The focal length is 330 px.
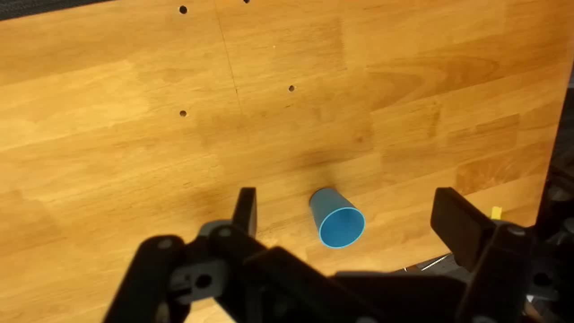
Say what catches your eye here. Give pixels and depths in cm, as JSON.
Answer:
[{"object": "blue cup", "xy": [339, 222], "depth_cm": 56.2}]

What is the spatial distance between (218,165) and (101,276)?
0.274 metres

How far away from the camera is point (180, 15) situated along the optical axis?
16.19 inches

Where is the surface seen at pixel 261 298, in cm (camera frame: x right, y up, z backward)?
(-0.8, -3.8, -9.4)

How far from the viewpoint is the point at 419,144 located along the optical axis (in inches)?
22.62

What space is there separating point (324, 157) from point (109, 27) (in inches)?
13.72

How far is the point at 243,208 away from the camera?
13.4cm

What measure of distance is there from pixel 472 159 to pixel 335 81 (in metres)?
0.323

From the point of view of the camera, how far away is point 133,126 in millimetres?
455

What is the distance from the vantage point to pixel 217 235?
0.111 meters

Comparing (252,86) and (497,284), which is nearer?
(497,284)

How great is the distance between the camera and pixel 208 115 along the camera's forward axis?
47.2 cm

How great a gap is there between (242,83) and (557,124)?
60.0 centimetres

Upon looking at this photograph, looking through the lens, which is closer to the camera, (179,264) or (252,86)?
(179,264)

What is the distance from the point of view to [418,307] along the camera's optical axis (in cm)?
8.3

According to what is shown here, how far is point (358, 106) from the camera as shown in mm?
519

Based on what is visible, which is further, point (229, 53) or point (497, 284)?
point (229, 53)

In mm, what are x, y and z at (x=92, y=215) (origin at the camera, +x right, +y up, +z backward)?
(-294, -79, -495)
